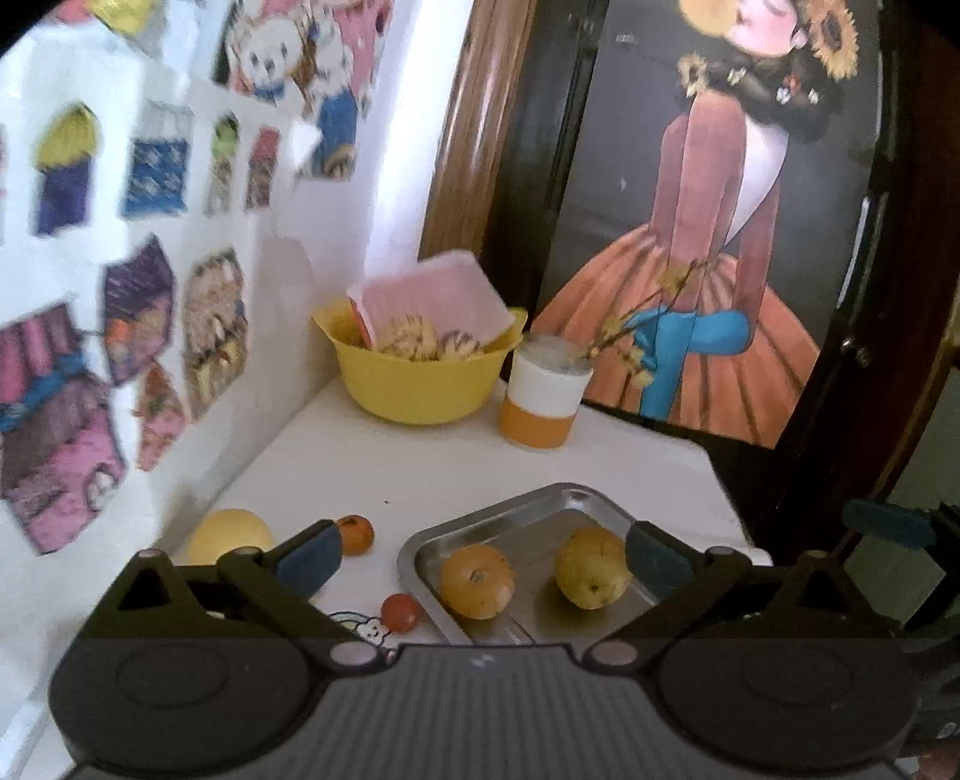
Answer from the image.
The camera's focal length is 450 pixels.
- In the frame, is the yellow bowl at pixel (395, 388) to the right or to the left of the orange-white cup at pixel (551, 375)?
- Left.
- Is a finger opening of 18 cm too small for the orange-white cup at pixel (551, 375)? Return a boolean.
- False
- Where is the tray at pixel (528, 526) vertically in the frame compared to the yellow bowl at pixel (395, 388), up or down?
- Down.
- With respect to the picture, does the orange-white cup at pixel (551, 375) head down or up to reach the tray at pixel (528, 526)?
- Down.
